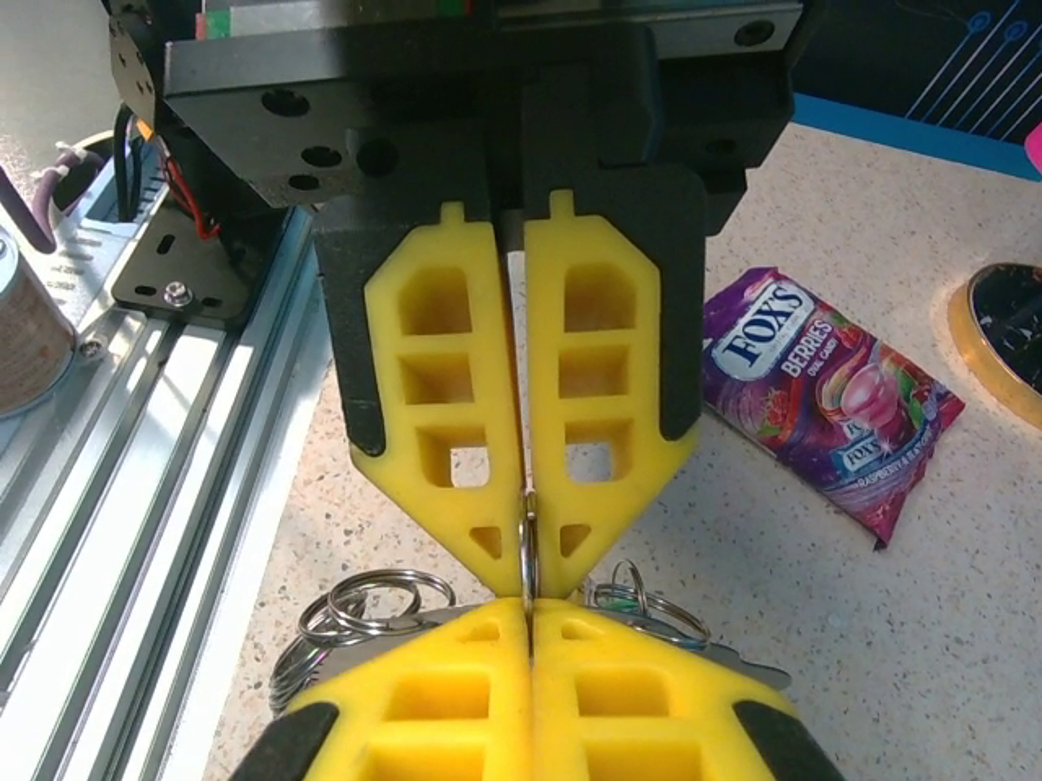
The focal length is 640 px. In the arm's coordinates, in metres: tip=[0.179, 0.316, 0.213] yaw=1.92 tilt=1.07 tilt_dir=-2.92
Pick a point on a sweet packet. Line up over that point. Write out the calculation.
Sweet packet: at (844, 410)
Going straight down, the gripper lands at: (423, 755)
Gap right in the image ≈ 0.222 m
Gap up in the image ≈ 0.170 m
Image right, in the arm's axes = (cos(yaw), sin(yaw)) = (cos(1.92), sin(1.92)) = (-0.342, 0.940)
Image up, in the arm's axes = (-sin(yaw), cos(yaw)) = (-0.940, -0.342)
Move = gap right × image right + gap up × image up = 0.222 × (-0.342, 0.940) + 0.170 × (-0.940, -0.342) = (-0.236, 0.151) m
Goal = tip + move = (0.179, 0.316) + (-0.236, 0.151) = (-0.057, 0.467) m
Length of the move = √((-0.236)² + 0.151²) = 0.280 m
Lined up to begin with (within 0.02 m)? 0.280 ≥ 0.02, so no
